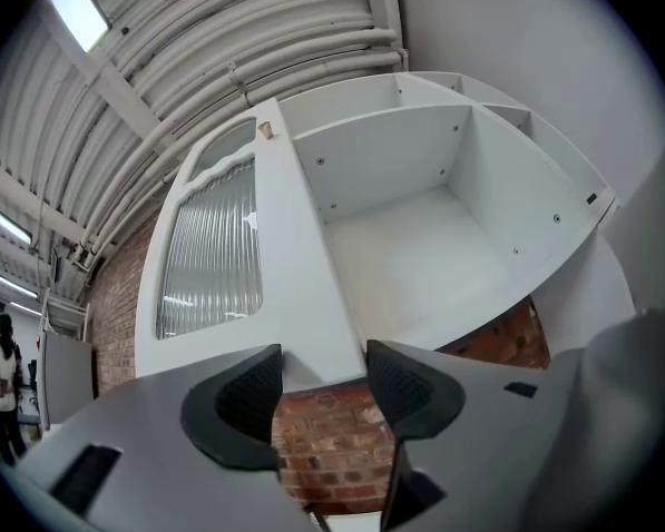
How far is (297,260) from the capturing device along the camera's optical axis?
0.121 m

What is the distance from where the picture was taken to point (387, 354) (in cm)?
7.6

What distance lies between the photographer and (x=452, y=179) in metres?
0.382

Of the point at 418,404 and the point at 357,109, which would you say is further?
the point at 357,109

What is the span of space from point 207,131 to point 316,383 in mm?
1342

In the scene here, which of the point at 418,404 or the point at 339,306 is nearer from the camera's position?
the point at 418,404

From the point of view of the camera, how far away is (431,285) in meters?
0.339

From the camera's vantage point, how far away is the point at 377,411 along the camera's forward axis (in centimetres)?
31.7

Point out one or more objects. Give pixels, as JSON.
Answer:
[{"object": "ribbed glass pane", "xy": [214, 244]}]

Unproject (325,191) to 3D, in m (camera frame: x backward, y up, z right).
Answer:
(-0.348, 0.163, -0.014)

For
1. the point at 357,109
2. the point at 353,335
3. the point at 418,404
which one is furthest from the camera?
the point at 357,109

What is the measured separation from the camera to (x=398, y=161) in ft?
1.050

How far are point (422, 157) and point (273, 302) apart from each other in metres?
0.426

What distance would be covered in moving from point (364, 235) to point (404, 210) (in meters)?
0.132

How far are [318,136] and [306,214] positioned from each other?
198mm

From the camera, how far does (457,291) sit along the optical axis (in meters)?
0.323

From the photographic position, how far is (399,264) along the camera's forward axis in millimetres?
369

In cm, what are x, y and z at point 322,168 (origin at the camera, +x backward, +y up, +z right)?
(-29.4, 18.8, -1.9)
